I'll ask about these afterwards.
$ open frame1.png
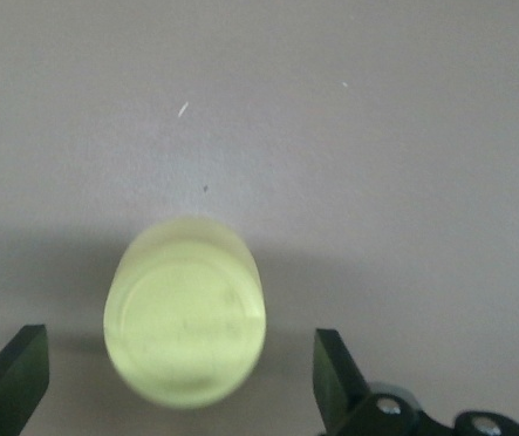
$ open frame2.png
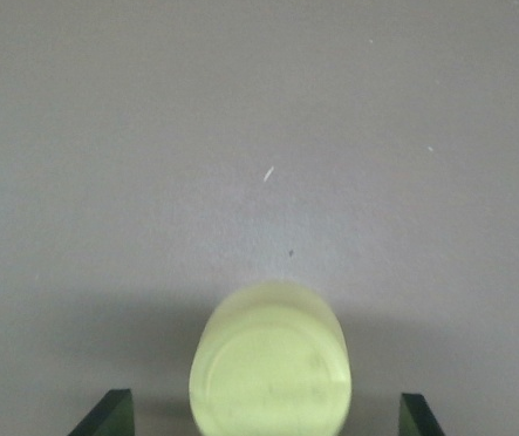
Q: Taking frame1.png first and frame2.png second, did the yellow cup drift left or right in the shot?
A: right
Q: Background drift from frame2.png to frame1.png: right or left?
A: left
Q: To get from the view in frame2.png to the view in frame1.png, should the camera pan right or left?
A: right
